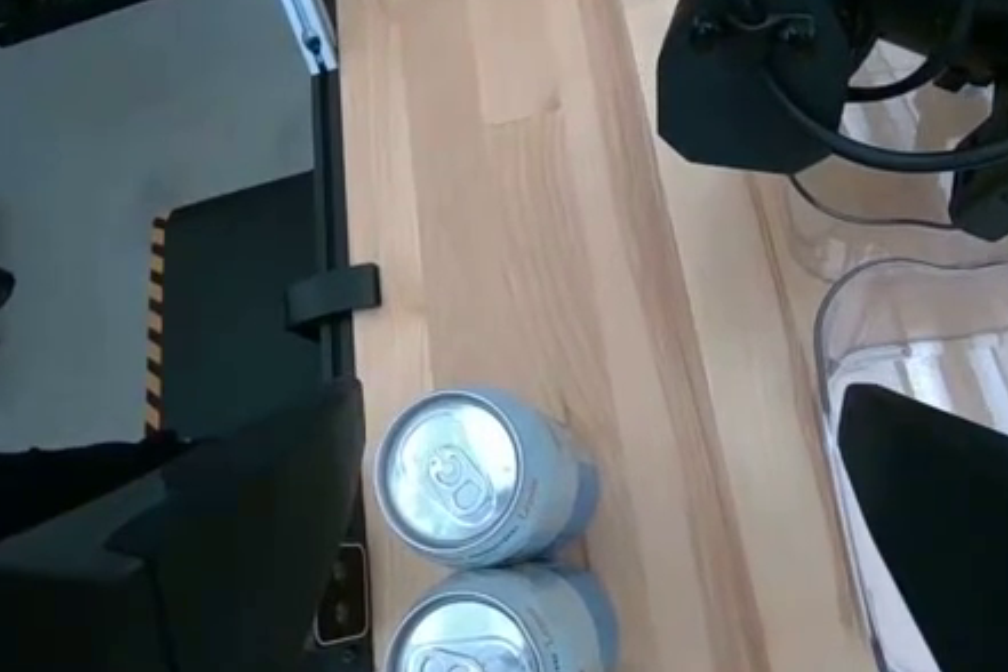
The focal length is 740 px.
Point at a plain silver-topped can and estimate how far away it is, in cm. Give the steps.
Pixel: (488, 483)
Edge pixels: (486, 389), (486, 565)
Size in the image = 565 - 389 = 176 px
Actual size: about 6.0 cm
Distance = focal length * actual size / size in the image = 740 * 6.0 / 176 = 25.2 cm
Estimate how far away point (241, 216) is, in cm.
151.6
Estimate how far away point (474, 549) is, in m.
0.25
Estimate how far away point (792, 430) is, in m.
0.34
